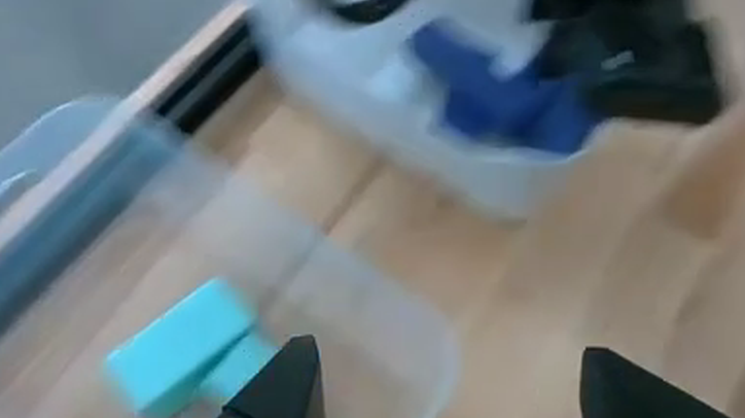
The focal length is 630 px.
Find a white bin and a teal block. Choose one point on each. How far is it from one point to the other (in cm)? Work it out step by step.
White bin: at (325, 69), depth: about 30.9 cm
Teal block: at (162, 360), depth: about 26.5 cm
Gap in the image plane: about 15.0 cm
Depth gap = 30.9 - 26.5 = 4.4 cm
Distance = sqrt(gap in the image plane^2 + depth gap^2) = sqrt(15.0^2 + 4.4^2) = 15.6 cm
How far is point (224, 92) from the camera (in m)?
0.351
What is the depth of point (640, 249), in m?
0.350
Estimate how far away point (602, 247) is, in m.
0.347
